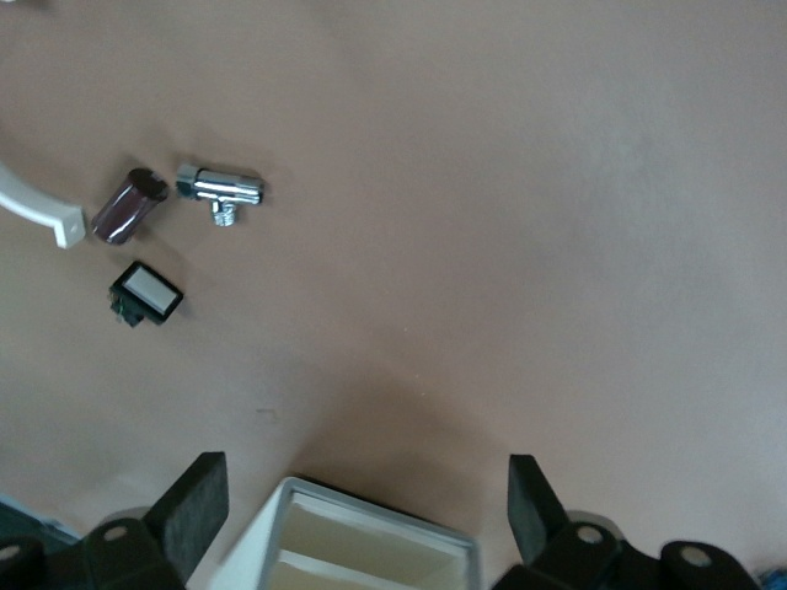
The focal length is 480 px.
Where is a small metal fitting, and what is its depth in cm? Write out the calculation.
Location: (228, 191)
Edges: (177, 189), (253, 205)
Size in pixels = √((253 - 177)² + (205 - 189)²) = 78 px
Actual size ≈ 5.3 cm
Distance = focal length × actual size / size in pixels = 480 × 5.3 / 78 = 32.6 cm
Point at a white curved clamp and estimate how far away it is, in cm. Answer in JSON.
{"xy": [22, 199], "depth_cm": 35.9}
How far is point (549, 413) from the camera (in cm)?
47.0
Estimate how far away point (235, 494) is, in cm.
63.0
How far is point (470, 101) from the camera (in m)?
0.30
